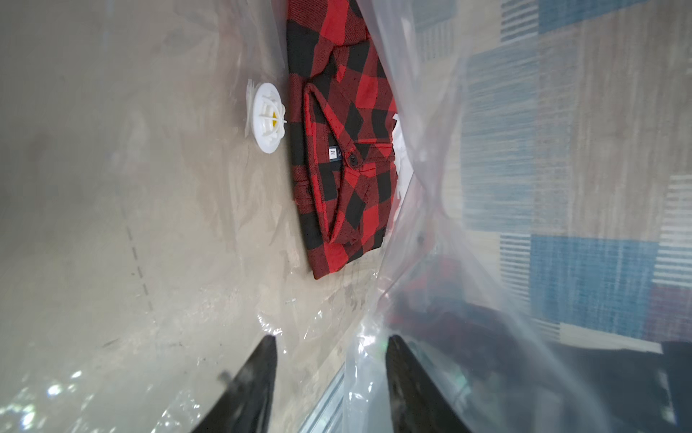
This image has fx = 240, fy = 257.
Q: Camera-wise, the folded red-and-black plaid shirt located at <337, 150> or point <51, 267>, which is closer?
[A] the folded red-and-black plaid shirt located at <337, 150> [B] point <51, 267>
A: B
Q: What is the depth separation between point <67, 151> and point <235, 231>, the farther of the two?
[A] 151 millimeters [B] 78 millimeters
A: B
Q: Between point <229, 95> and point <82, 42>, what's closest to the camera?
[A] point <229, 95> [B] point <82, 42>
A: B
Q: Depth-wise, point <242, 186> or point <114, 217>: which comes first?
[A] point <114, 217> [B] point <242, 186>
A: A
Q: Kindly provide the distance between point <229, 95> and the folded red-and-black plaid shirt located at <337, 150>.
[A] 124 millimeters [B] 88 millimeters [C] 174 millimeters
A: A
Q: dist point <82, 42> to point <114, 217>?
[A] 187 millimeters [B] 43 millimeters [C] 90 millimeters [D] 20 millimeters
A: C
